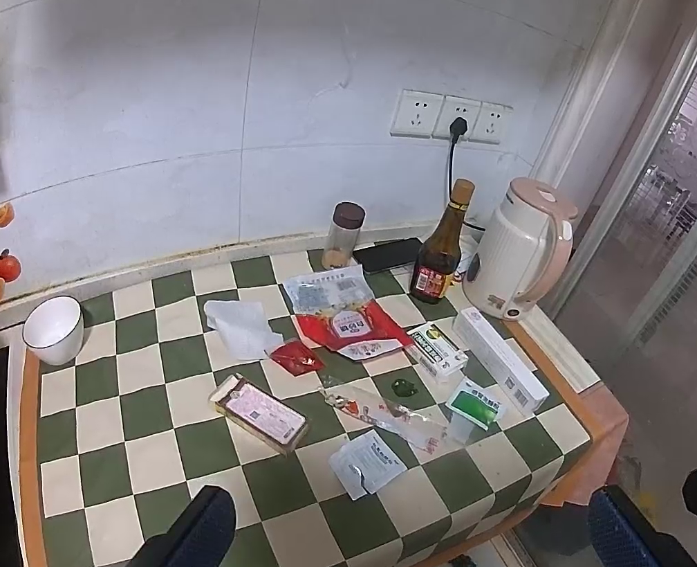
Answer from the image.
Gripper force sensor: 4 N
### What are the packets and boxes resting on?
A table with a checkered covering

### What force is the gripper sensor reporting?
The gripper force sensor reports 4 N.

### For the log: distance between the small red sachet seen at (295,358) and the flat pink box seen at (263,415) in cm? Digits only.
10.8

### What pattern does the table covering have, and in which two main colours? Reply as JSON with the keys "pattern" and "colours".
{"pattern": "checkered", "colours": ["green", "cream"]}

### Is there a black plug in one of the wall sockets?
Yes, a black plug is in one of the wall sockets.

